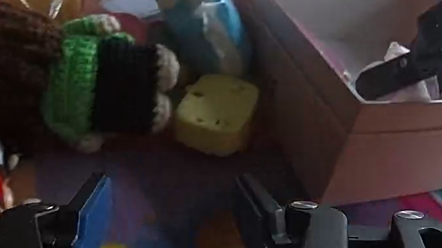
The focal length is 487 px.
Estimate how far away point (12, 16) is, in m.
0.24
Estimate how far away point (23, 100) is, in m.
0.23
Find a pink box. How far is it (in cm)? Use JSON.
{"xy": [395, 118], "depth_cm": 21.8}
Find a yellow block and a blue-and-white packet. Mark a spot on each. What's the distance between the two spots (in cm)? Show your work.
Yellow block: pixel (216, 115), depth ~ 26.4 cm
Blue-and-white packet: pixel (201, 8), depth ~ 27.3 cm
Gap across the image ~ 6.0 cm
Depth gap = 27.3 - 26.4 = 0.9 cm
Total distance = sqrt(gap across the image**2 + depth gap**2) = sqrt(6.0**2 + 0.9**2) = 6.1 cm
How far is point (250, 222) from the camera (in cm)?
11.3
